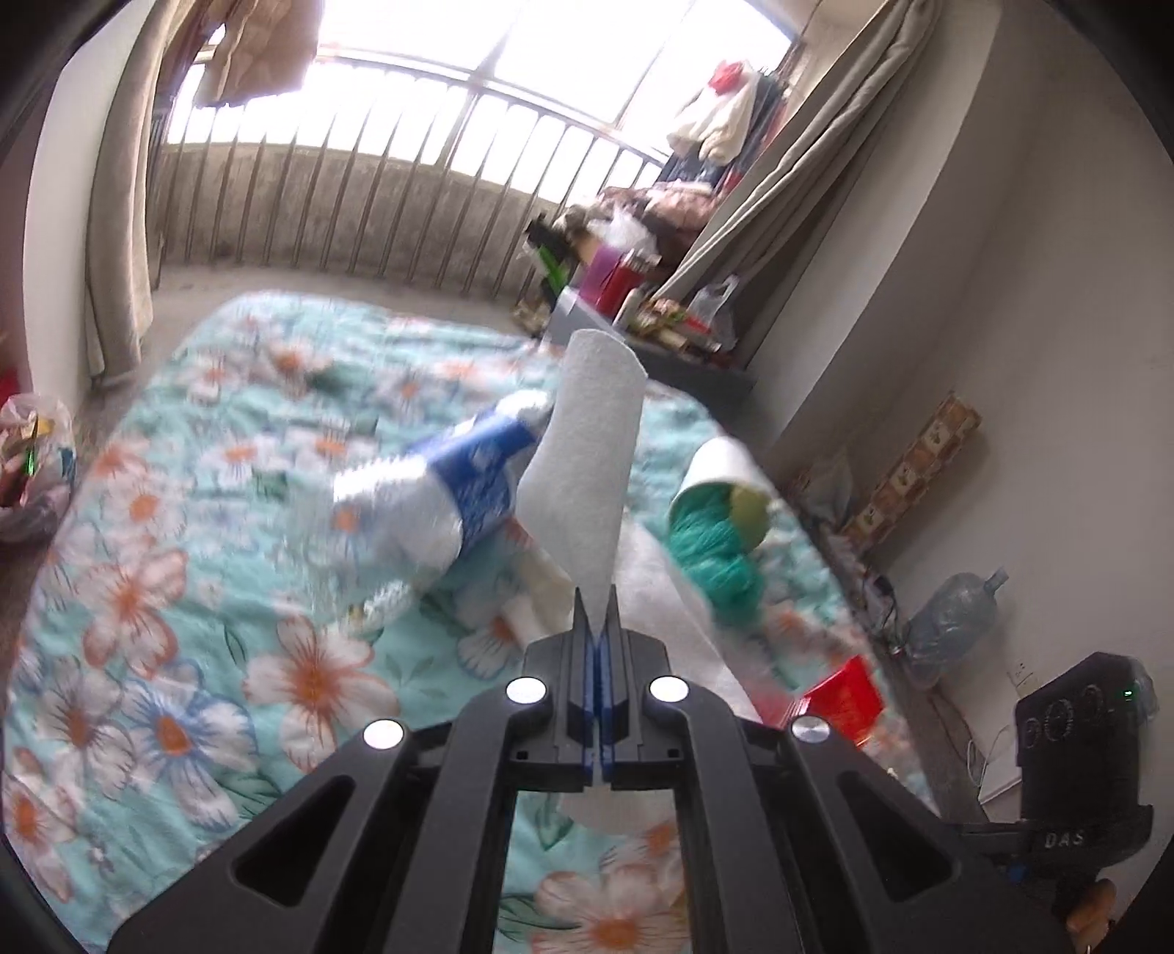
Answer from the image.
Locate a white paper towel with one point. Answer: (588, 448)
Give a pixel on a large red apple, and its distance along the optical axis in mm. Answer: not found
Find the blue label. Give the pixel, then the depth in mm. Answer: (480, 467), 207 mm
